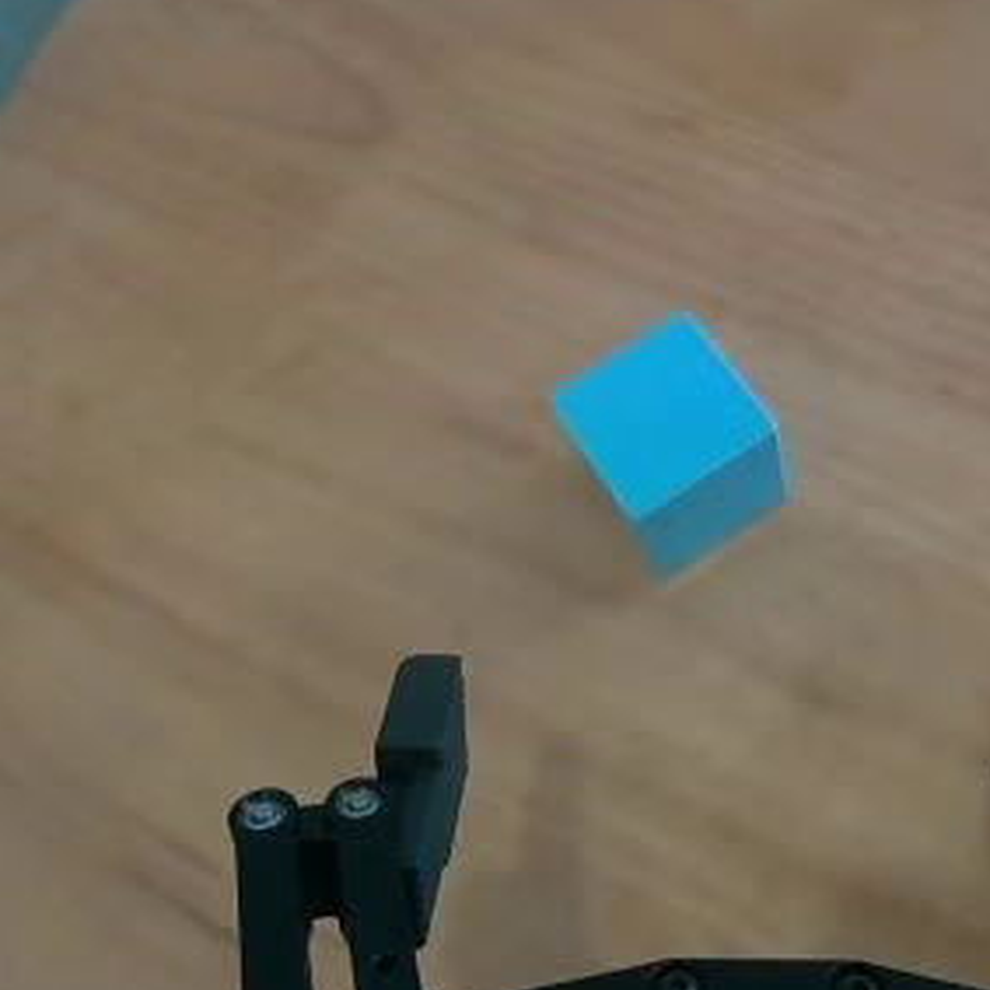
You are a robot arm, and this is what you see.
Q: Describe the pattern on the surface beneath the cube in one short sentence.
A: The surface has a brown, streaky wood-grain pattern.
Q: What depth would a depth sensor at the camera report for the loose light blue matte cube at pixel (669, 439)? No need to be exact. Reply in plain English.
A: Relative to the camera, the loose light blue matte cube at pixel (669, 439) sits at a depth of 24 cm.
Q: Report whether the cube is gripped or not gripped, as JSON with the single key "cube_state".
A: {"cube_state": "not gripped"}
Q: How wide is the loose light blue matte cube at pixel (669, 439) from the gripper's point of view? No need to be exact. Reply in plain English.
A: Edge to edge, the loose light blue matte cube at pixel (669, 439) spans 3 cm.
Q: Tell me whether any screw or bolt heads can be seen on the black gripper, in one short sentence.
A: Yes, there are metal screw heads visible on the black gripper.
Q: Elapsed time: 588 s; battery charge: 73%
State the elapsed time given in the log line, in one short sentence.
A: The elapsed time is 588 s.
